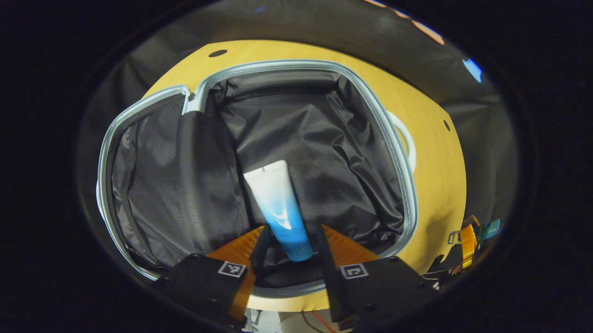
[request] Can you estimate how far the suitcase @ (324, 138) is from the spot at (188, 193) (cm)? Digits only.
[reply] 19.1
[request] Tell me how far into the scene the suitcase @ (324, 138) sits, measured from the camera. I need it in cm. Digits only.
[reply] 21.3
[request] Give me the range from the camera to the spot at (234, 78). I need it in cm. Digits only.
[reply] 15.3
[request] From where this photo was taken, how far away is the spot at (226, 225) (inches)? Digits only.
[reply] 5.1
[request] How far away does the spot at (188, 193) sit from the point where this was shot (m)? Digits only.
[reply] 0.103
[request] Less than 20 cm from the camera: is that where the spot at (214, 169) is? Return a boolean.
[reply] true
